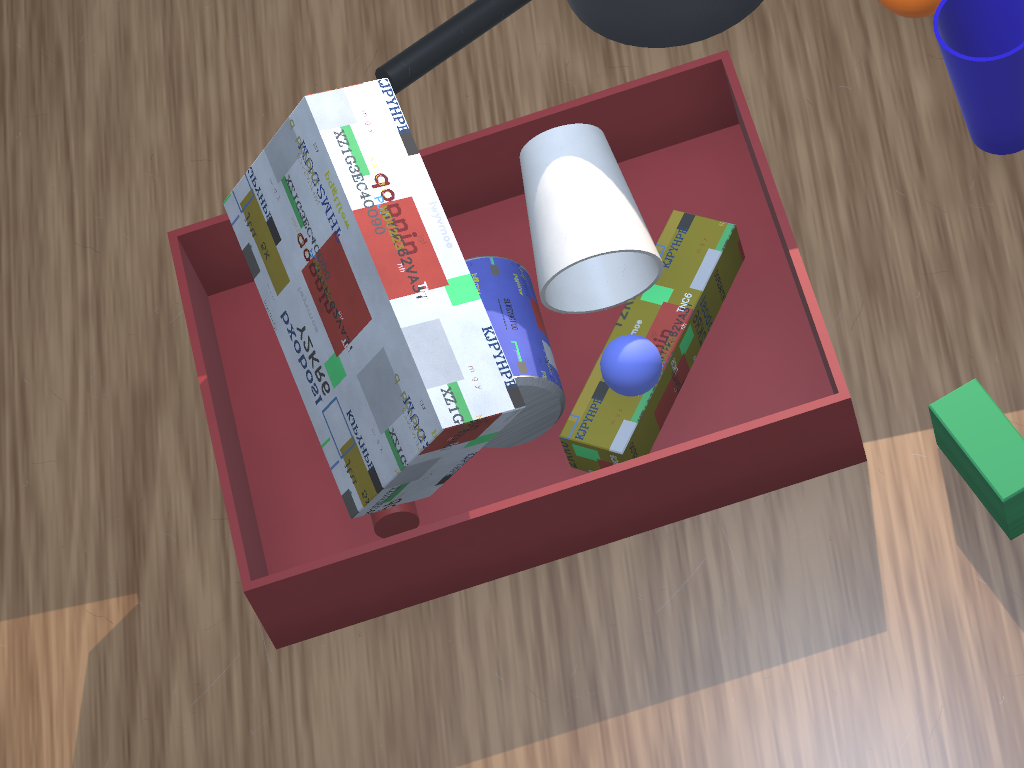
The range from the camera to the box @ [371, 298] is 6.9 ft.
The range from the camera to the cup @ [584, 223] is 7.2 ft.
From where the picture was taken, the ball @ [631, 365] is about 7.2 ft away.
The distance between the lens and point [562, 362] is 7.5 ft.
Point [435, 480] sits 7.2 ft from the camera.
